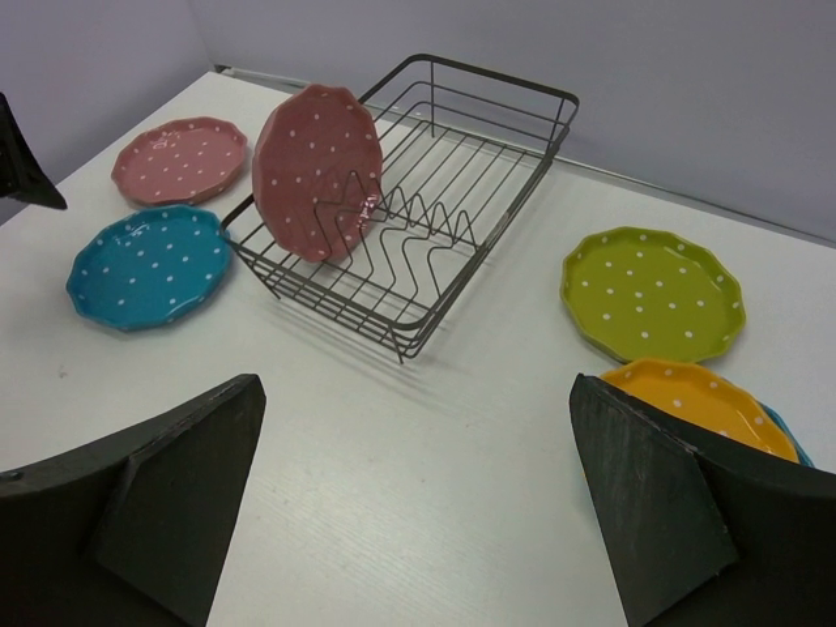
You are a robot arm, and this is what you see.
Operator: lateral delta fingertips to the orange plate located at [699, 406]
Robot: 0.26 meters to the right
Operator: Would the orange plate located at [699, 406] remain out ahead of the end effector after it moves 0.3 meters forward? Reply YES or NO.
Robot: NO
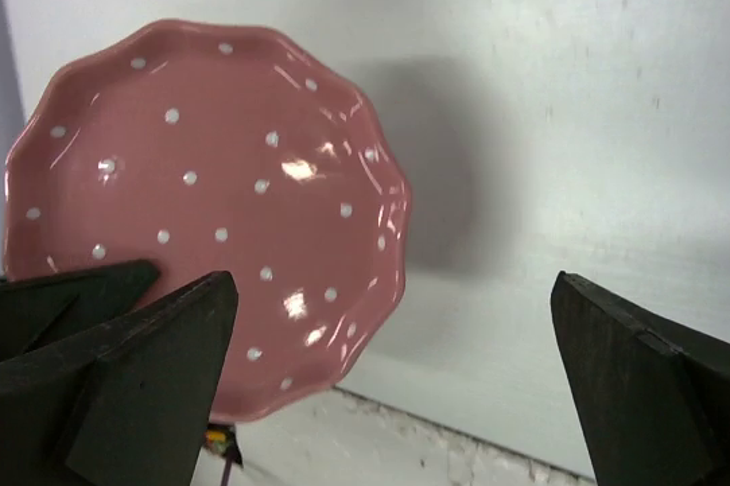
Operator: lateral delta fingertips to the pink plate located at [208, 213]
Robot: 0.09 meters to the left
Operator: Would the pink plate located at [208, 213] remain out ahead of the end effector after it moves 0.2 meters forward? Reply YES or NO.
Robot: NO
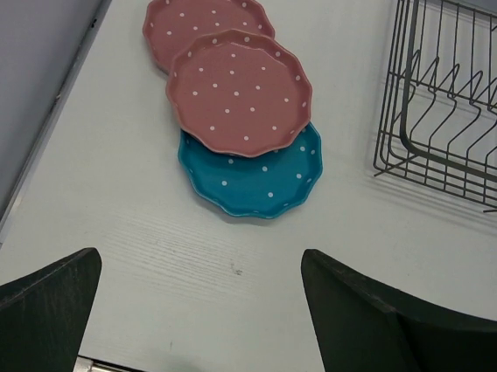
Operator: lateral delta fingertips to the pink plates located at [239, 92]
Robot: 0.04 meters to the right
Operator: Would the pink plates located at [239, 92] remain out ahead of the end effector after it moves 0.2 meters forward? Reply YES or NO.
Robot: YES
